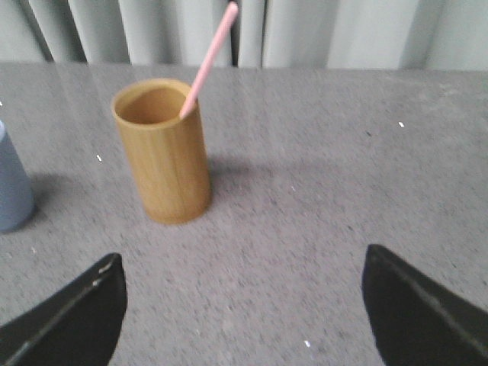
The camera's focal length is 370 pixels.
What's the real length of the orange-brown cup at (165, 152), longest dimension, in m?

0.148

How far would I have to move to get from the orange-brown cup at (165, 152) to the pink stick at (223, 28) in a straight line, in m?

0.115

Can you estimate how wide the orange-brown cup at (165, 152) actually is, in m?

0.072

